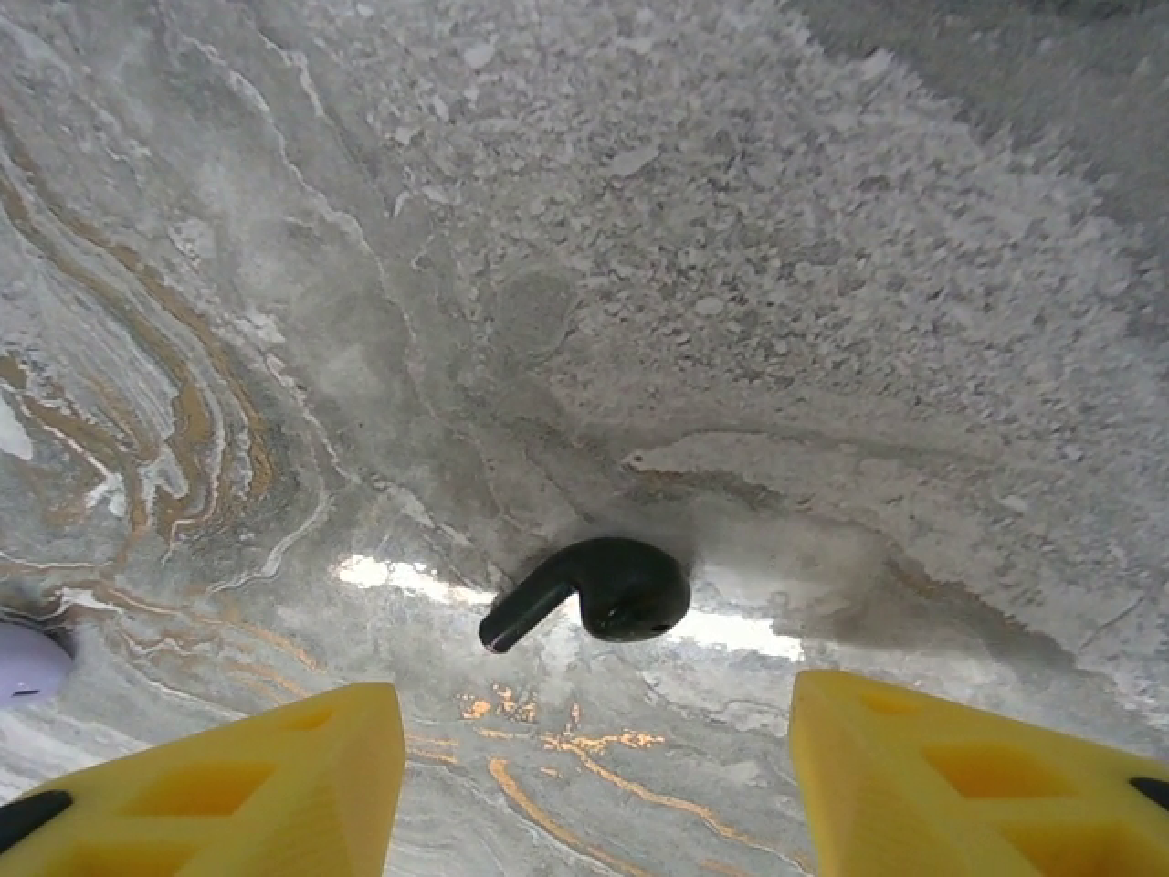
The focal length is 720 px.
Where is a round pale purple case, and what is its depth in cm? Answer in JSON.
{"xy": [33, 665], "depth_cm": 12.2}
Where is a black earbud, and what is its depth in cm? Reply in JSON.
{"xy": [631, 585], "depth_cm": 9.9}
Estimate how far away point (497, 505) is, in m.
0.106
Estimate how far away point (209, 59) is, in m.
0.093
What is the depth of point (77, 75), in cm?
9.6
